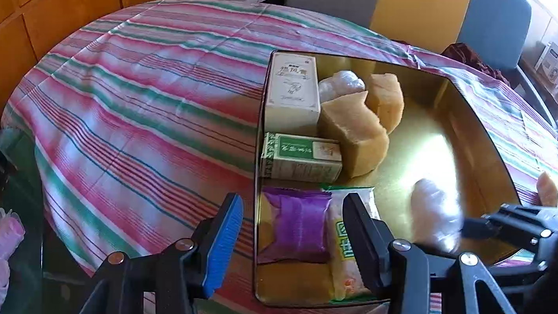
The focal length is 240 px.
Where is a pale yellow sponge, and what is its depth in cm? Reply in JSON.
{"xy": [346, 120], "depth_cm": 22.6}
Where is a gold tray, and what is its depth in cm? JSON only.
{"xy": [440, 141], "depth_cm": 29.0}
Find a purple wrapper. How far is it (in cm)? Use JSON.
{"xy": [300, 220], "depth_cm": 16.5}
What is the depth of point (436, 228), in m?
0.15
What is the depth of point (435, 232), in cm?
14.6
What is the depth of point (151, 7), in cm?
51.9
